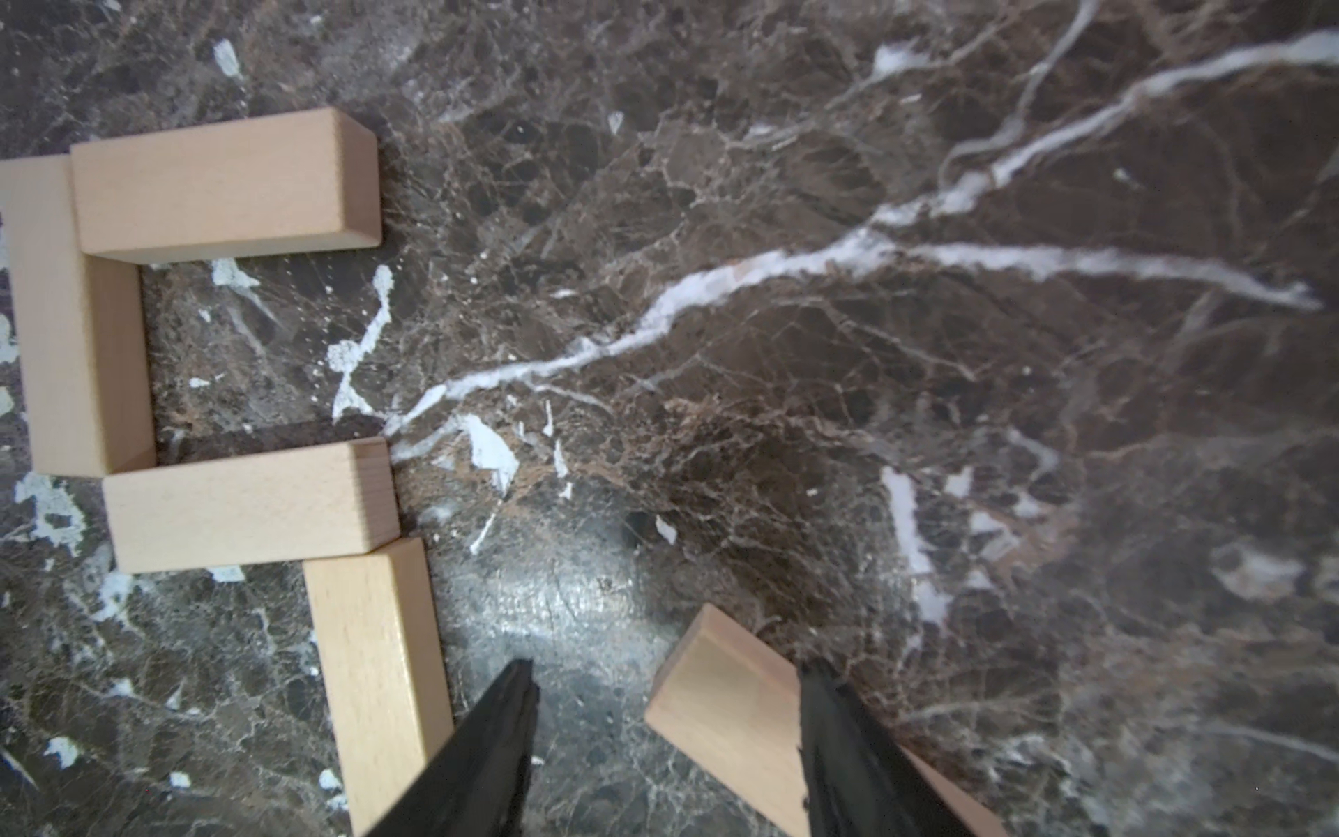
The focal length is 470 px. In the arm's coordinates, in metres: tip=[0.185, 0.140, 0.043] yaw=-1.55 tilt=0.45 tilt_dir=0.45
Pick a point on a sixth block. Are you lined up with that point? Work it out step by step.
Sixth block: at (733, 696)
Where the gripper would land: (686, 627)
Offset right in the image: about 0.012 m
Offset up in the image: about -0.013 m
Image right, in the arm's axes = (cos(yaw), sin(yaw)) = (cos(-1.55), sin(-1.55)) = (0.021, -1.000)
Image up, in the arm's axes = (-sin(yaw), cos(yaw)) = (1.000, 0.021)
Move = offset right * image right + offset up * image up = 0.012 * (0.021, -1.000) + (-0.013) * (1.000, 0.021) = (-0.013, -0.012) m
Goal = tip + move = (0.185, 0.140) + (-0.013, -0.012) = (0.172, 0.128) m
Distance to move = sqrt((-0.013)^2 + (-0.012)^2) = 0.018 m
Lined up (within 0.02 m)? 0.018 < 0.02, so yes
